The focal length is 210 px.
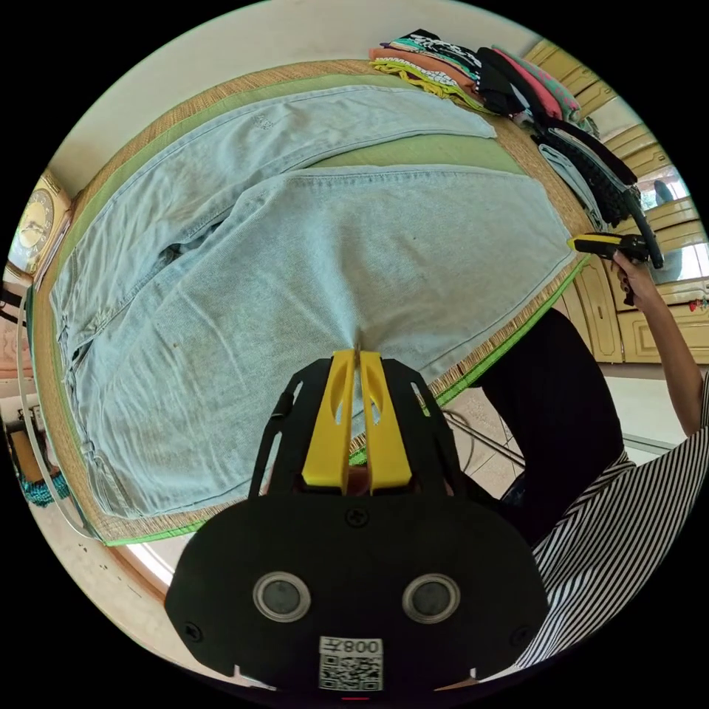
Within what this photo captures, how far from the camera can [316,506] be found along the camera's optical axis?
49 millimetres

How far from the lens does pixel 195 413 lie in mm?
167

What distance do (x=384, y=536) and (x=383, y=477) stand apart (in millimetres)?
22

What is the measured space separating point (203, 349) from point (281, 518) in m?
0.185

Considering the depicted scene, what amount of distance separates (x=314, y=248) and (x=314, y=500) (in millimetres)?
192

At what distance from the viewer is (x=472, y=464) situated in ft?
2.922

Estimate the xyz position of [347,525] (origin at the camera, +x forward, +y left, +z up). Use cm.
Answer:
(4.5, 0.2, -4.4)

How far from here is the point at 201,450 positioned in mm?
167

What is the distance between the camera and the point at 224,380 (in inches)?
6.75

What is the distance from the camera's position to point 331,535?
43 millimetres

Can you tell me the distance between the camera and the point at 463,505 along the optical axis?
4.8 cm

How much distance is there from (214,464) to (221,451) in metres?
0.019

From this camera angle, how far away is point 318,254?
0.175 metres

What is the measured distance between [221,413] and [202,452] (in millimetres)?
53

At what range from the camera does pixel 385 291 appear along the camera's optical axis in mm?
182

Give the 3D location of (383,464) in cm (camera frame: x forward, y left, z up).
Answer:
(6.7, -0.9, -3.6)

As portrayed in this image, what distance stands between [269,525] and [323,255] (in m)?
0.193

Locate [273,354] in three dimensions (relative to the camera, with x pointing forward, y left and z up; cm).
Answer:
(17.5, 7.3, 0.6)
